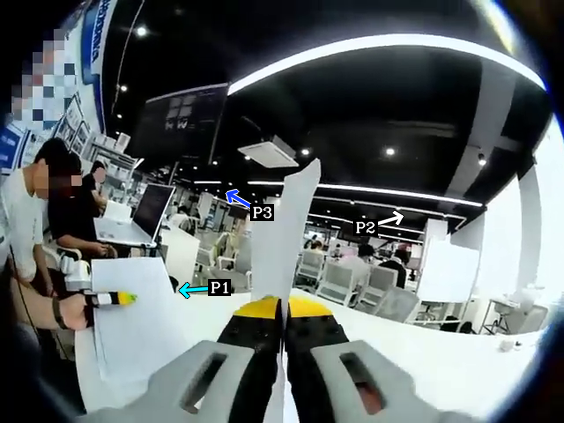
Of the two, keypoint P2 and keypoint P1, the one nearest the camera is keypoint P1.
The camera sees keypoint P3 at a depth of 19 feet.
